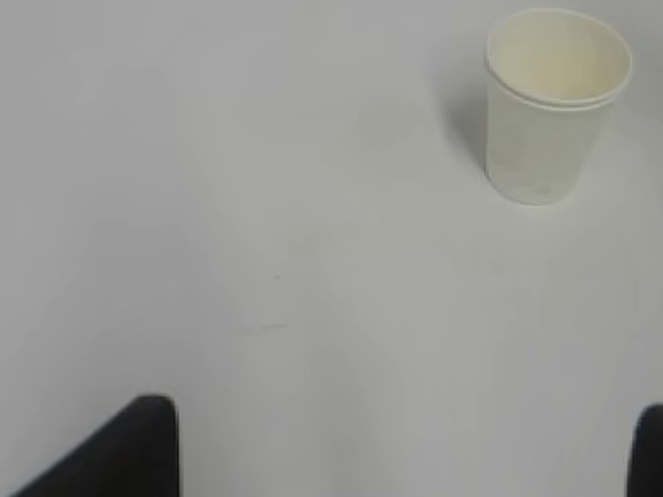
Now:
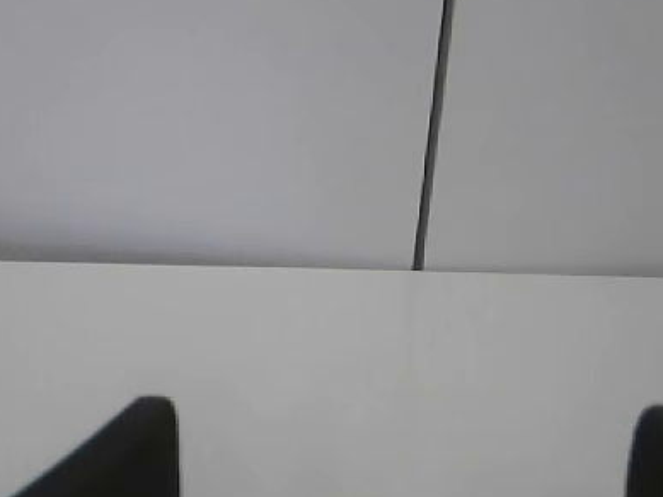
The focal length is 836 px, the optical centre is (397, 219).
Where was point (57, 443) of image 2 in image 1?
[20, 57]
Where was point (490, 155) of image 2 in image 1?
out of view
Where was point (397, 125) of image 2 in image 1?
out of view
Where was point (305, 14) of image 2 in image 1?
out of view
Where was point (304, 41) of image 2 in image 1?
out of view
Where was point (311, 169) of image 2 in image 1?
out of view
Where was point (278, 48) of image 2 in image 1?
out of view
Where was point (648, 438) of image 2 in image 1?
on the gripper
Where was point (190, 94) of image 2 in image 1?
out of view
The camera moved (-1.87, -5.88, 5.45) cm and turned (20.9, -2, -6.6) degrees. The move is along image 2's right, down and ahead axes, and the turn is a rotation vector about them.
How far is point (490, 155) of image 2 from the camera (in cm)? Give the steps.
Same point in image 1: out of view, so can't triangulate
Estimated depth ≈ 65.8 cm
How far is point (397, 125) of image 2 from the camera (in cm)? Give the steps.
Same point in image 1: out of view, so can't triangulate
Estimated depth ≈ 63.8 cm
